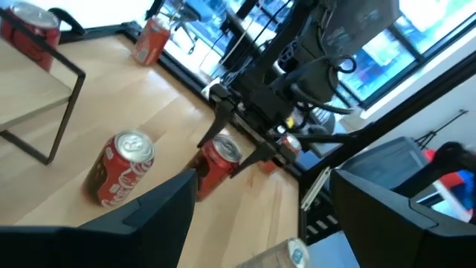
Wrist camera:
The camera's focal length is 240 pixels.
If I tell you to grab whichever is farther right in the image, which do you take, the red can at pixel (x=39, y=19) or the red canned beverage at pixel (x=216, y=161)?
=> The red canned beverage.
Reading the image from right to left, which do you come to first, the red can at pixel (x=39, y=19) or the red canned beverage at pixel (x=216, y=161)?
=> The red canned beverage.
